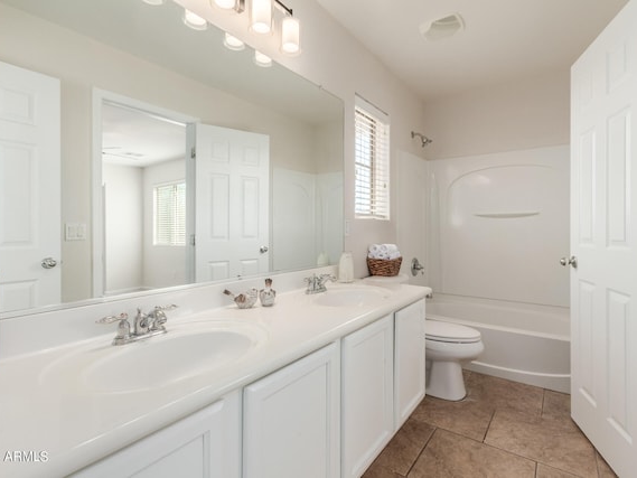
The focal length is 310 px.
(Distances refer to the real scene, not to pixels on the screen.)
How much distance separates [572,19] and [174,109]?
252 centimetres

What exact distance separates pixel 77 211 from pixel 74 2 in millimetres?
612

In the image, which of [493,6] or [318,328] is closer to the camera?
[318,328]

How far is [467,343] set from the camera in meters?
1.99

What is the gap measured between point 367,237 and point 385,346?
3.53 ft

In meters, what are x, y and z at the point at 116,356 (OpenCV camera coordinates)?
(-0.54, 0.32, 0.86)

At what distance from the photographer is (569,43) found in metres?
2.24

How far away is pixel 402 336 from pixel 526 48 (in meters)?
2.38

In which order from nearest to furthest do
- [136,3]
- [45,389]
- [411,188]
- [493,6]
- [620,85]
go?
1. [45,389]
2. [136,3]
3. [620,85]
4. [493,6]
5. [411,188]

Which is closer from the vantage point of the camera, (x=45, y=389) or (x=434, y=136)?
(x=45, y=389)

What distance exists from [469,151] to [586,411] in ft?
7.57

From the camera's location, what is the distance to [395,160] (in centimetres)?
272

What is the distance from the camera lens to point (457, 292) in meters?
3.15

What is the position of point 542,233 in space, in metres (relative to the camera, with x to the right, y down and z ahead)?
(2.01, -0.05, 2.73)

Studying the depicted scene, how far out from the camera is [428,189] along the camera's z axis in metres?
3.27

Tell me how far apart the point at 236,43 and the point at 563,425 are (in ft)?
8.62

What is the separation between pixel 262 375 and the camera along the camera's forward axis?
796 mm

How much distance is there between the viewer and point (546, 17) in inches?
77.7

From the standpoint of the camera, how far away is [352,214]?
7.08ft

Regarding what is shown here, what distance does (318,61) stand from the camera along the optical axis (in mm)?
1878

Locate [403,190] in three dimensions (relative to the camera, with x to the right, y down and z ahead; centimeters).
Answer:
(78, -44, 284)

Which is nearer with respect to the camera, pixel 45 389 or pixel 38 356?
pixel 45 389

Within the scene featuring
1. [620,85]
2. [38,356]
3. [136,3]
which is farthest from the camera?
[620,85]
